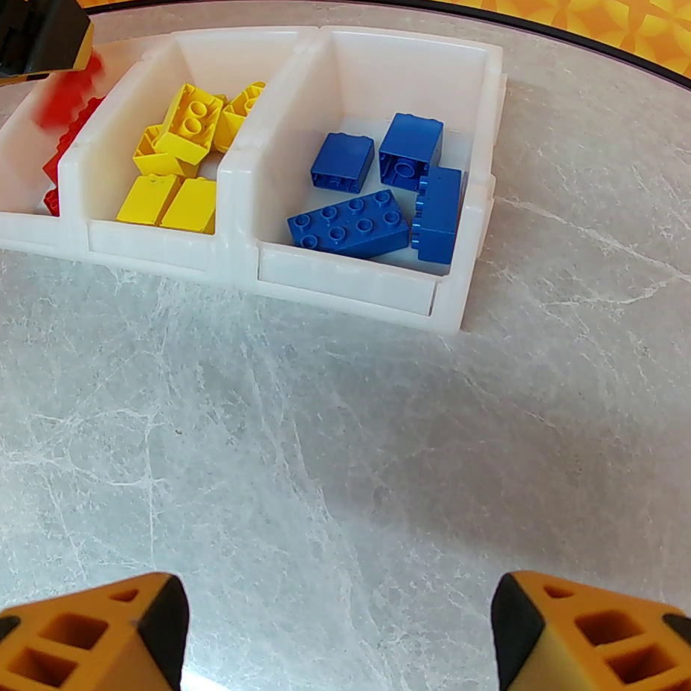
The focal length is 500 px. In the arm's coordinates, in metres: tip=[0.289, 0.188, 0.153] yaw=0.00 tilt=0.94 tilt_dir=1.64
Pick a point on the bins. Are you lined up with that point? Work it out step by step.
Bins: pixel (352, 294)
Spot straight below the gripper: (364, 575)
Gap right in the picture ≈ 0.000 m
Gap up in the picture ≈ 0.132 m
Picture right, in the arm's axes = (cos(yaw), sin(yaw)) = (cos(0.00), sin(0.00)) = (1.000, 0.000)
Picture up, in the arm's axes = (-sin(yaw), cos(yaw)) = (0.000, 1.000)
Move = gap right × picture right + gap up × picture up = 0.000 × (1.000, 0.000) + 0.132 × (0.000, 1.000) = (0.000, 0.132) m
Goal = tip + move = (0.289, 0.188) + (0.000, 0.132) = (0.289, 0.320) m
Length of the move = √(0.000² + 0.132²) = 0.132 m
Lined up (within 0.02 m)? 0.132 ≥ 0.02, so no
